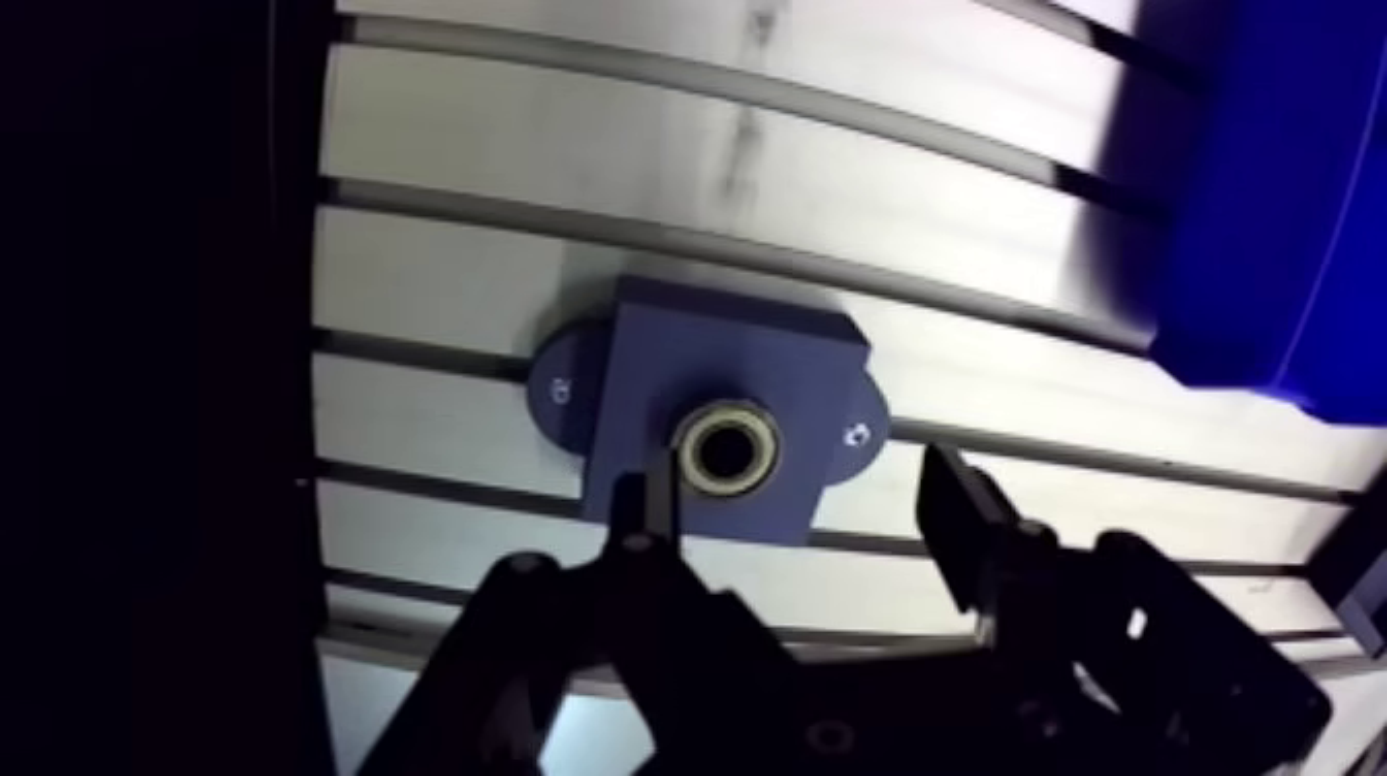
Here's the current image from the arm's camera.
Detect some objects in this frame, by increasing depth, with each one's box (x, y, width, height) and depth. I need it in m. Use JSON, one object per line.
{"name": "blue mounting block", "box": [1152, 0, 235, 425], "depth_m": 0.184}
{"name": "blue mounting block", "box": [528, 277, 362, 268], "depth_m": 0.233}

